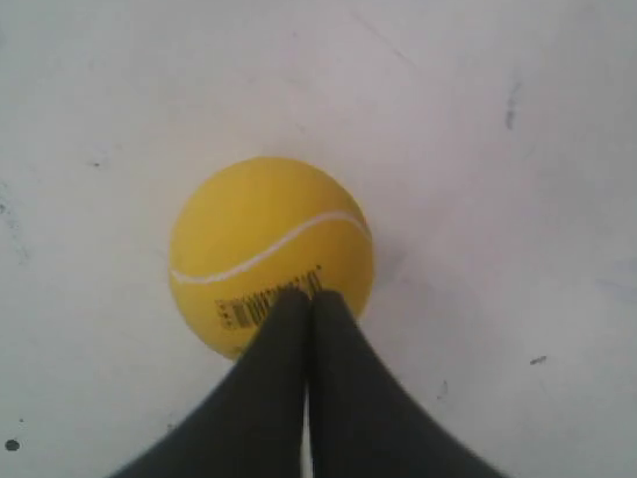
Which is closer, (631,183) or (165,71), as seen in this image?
(165,71)

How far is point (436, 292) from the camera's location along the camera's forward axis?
0.730 ft

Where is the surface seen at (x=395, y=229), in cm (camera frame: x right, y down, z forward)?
(2.9, -0.3, 21.3)

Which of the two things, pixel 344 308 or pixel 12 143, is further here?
pixel 12 143

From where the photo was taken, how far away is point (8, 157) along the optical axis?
0.18m

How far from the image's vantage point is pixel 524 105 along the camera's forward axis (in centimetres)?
21.4

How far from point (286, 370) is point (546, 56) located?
177mm

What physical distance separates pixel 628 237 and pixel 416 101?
10.9 cm

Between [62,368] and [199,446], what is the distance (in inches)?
5.87

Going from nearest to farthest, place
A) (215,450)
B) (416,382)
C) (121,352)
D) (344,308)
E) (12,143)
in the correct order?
(215,450)
(344,308)
(12,143)
(121,352)
(416,382)

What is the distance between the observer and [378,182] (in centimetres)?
20.7

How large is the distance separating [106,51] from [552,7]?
15.8 cm

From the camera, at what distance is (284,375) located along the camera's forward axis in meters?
0.09

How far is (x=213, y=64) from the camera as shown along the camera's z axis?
18.5 cm

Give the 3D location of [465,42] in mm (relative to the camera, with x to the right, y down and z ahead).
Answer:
(53, -70, 204)

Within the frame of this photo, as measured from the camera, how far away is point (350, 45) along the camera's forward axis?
195 mm

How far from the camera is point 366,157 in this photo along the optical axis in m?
0.20

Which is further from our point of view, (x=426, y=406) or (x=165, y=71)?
(x=426, y=406)

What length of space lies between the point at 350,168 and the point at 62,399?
127mm

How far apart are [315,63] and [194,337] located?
10.4 cm

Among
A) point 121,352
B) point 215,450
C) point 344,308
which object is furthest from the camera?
point 121,352

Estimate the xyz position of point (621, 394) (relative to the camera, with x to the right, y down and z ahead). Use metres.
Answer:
(0.130, 0.067, 0.254)

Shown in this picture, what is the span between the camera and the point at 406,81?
0.20 meters
